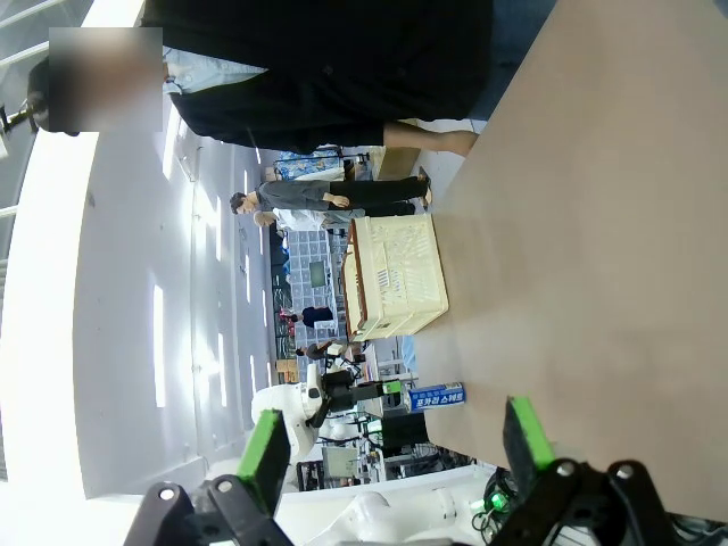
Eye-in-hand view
**For the spot at pixel x=557, y=61 and the spot at pixel x=666, y=329, whose distance to the camera is larger? Format: JSON**
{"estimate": "spot at pixel x=557, y=61"}

**The spot at pixel x=559, y=116 — depth? Answer in cm. Roughly is fine. Format: JSON**
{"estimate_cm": 46}

**So which is further, the spot at pixel x=568, y=400 or the spot at pixel x=678, y=237? Format: JSON**
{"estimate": "spot at pixel x=568, y=400"}

**is the camera less than 16cm away from the spot at pixel x=603, y=32
Format: JSON**
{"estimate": false}

**Looking at this photo, what's the depth of the spot at pixel x=39, y=497? Answer in cm. Roughly is fine. Format: JSON**
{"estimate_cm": 204}

